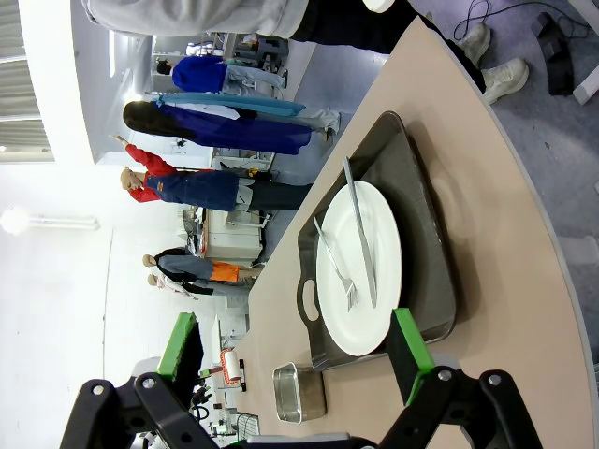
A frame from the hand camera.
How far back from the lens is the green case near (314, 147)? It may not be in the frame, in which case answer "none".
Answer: none
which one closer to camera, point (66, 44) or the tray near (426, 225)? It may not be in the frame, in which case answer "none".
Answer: the tray near (426, 225)
